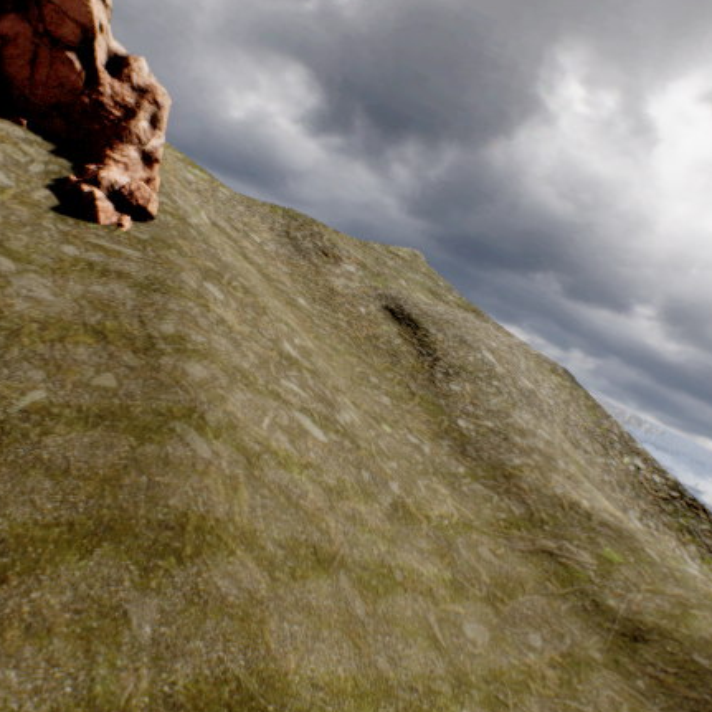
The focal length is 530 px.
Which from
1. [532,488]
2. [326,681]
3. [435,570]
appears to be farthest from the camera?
[532,488]

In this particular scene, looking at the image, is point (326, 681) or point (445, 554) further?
point (445, 554)

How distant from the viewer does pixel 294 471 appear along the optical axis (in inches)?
635

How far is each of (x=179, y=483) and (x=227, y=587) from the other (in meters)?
2.57

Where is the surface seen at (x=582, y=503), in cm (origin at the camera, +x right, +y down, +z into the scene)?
(1137, 726, 2703)

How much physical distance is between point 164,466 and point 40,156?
49.7 feet

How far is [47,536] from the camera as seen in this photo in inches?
412

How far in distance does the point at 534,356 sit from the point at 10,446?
5112cm

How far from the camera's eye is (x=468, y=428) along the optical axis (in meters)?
29.6

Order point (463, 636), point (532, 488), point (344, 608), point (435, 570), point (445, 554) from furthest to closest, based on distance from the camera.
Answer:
point (532, 488) > point (445, 554) > point (435, 570) > point (463, 636) > point (344, 608)

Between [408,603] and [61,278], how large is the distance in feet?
45.9

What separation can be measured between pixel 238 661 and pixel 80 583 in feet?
10.8

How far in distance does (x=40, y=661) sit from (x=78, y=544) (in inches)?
79.5

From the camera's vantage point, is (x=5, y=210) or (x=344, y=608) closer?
(x=344, y=608)

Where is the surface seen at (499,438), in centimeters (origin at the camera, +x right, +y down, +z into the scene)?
(802, 449, 2977)

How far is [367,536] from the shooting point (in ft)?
54.8

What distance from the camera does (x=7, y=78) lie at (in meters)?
20.2

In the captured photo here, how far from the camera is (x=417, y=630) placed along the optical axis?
14972mm

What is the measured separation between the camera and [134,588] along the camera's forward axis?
10530 millimetres

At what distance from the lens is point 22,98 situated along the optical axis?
20.7m

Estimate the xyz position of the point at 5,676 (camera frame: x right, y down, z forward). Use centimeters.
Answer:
(-538, 489, 871)

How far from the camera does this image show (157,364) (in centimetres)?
1516

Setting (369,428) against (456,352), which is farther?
(456,352)
